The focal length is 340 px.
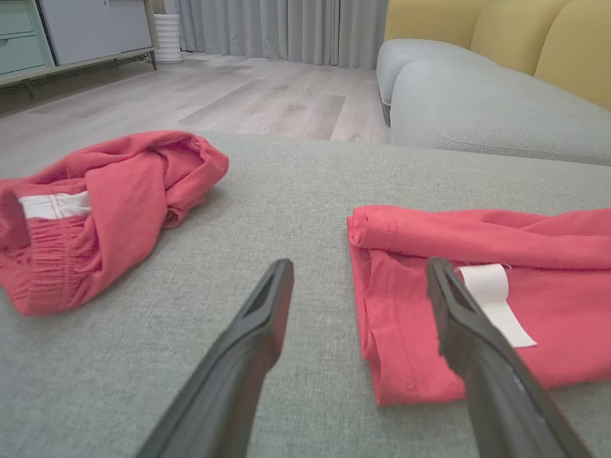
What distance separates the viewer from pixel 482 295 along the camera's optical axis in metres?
0.179

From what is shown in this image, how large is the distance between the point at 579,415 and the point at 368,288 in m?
0.119

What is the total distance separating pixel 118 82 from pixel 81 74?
1.294 ft

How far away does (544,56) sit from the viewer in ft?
4.270

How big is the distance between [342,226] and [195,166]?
0.121 m

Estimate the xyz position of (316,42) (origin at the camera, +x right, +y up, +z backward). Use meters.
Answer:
(0.115, 1.837, -3.394)

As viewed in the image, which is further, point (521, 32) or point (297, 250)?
point (521, 32)

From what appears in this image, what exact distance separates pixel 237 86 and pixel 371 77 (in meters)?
1.216

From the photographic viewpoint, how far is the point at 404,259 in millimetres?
200

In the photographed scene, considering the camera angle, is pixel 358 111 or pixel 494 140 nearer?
pixel 494 140

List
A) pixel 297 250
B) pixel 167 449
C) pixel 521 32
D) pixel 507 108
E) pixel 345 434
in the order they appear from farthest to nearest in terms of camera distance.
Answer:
pixel 521 32 → pixel 507 108 → pixel 297 250 → pixel 345 434 → pixel 167 449

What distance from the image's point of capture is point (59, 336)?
187 mm

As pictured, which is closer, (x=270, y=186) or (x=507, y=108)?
(x=270, y=186)

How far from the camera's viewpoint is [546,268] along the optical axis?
187 mm

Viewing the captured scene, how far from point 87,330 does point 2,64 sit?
2.077 metres

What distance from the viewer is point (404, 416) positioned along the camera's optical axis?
14.3 cm

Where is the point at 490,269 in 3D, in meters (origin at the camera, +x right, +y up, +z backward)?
(0.108, -0.024, -0.184)

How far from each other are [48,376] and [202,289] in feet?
0.259

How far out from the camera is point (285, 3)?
3.275m

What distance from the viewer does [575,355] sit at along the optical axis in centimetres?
14.4

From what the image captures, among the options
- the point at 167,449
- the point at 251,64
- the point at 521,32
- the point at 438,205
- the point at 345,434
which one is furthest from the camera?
the point at 251,64

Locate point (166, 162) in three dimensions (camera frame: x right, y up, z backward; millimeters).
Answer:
(-100, 49, -267)

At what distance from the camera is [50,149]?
55.24 inches
